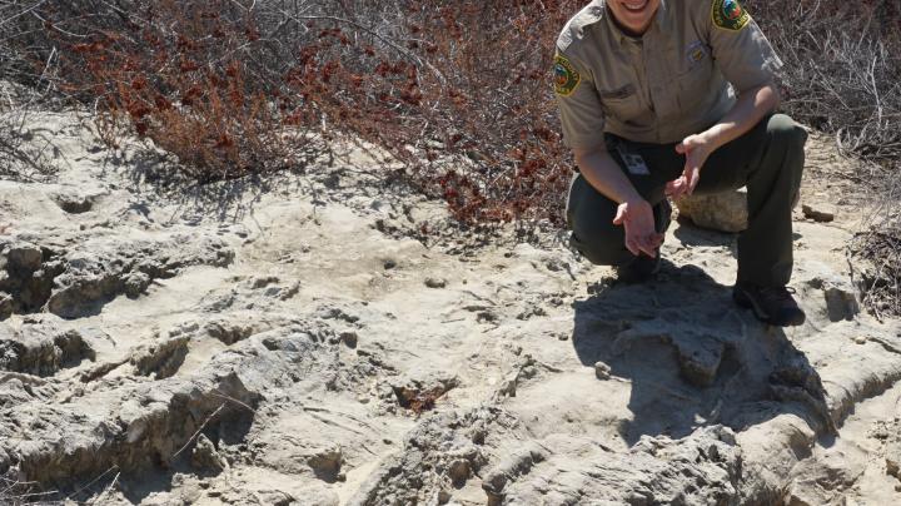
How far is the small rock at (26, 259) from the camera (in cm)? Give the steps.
Endpoints: (4, 257), (43, 256)
Real span ~ 13.0 cm
Span in pixels = sqrt((43 - 4)**2 + (257 - 256)**2) = 39 px
Focal length ~ 1230 px
Distance from the camera = focal length * real span / span in pixels = 1230 * 13.0 / 39 = 410.0 cm
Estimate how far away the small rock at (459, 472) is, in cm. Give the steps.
Endpoints: (459, 458), (459, 486)
Real span ~ 7.5 cm
Span in pixels = 486 - 458 = 28 px
Distance from the camera = focal length * real span / span in pixels = 1230 * 7.5 / 28 = 329.5 cm
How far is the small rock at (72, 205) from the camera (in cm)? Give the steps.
Endpoints: (55, 200), (93, 204)
Real span ~ 14.9 cm
Span in pixels = sqrt((93 - 55)**2 + (204 - 200)**2) = 38 px
Distance from the camera = focal length * real span / span in pixels = 1230 * 14.9 / 38 = 482.3 cm
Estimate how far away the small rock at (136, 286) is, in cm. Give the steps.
Endpoints: (124, 281), (152, 281)
Real span ~ 9.4 cm
Span in pixels = 152 - 124 = 28 px
Distance from the camera = focal length * real span / span in pixels = 1230 * 9.4 / 28 = 412.9 cm
